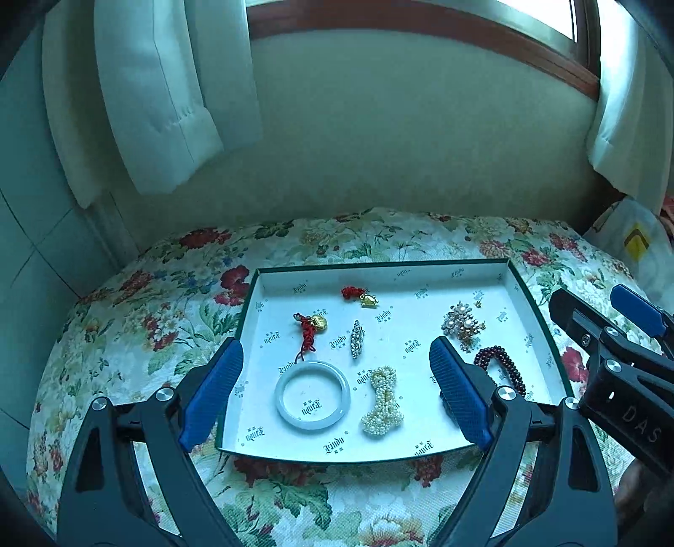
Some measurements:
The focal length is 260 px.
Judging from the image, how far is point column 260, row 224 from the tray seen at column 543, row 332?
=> About 47.8 centimetres.
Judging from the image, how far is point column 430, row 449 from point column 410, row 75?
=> About 51.9 centimetres.
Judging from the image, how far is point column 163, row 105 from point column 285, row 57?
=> About 22.9 centimetres.
